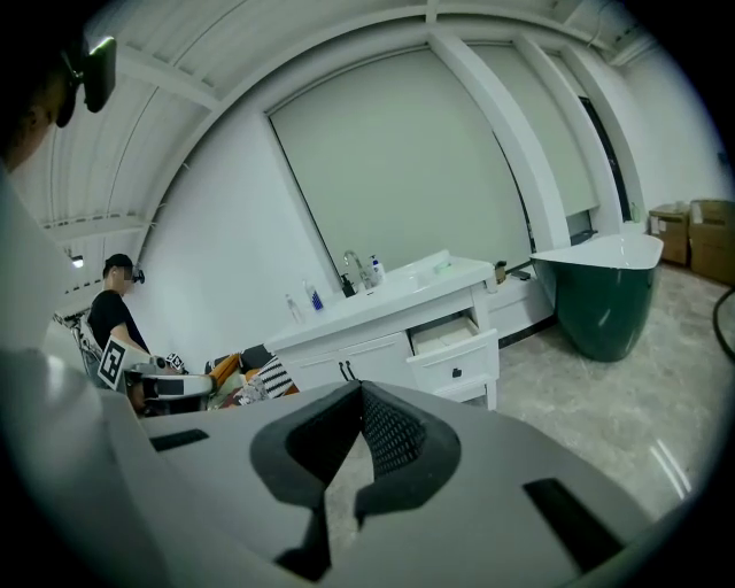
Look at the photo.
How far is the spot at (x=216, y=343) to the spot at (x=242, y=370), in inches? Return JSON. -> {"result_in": 22.3}
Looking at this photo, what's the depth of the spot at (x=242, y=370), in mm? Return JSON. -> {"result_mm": 1403}
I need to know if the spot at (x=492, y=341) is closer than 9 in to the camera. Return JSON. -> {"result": false}
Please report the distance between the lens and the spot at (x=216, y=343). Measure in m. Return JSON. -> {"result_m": 1.586}
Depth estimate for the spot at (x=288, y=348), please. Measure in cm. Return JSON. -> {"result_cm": 76.8}
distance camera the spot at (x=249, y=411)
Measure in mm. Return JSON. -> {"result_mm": 68}
